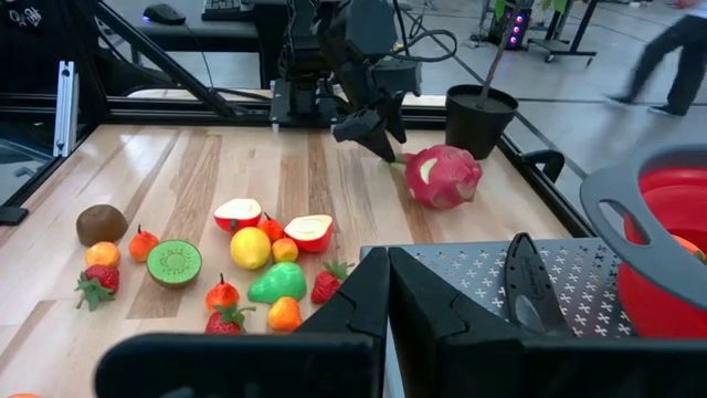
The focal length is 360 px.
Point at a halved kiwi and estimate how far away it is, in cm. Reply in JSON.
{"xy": [175, 255], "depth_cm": 36.4}
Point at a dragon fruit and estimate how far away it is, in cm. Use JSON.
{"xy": [443, 169], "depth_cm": 45.2}
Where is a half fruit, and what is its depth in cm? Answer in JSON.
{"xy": [310, 228], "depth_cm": 42.1}
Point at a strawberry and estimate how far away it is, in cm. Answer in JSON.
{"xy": [335, 274], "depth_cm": 37.8}
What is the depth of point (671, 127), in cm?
296.0
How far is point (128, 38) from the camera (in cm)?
55.4
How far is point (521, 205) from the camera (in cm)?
54.0
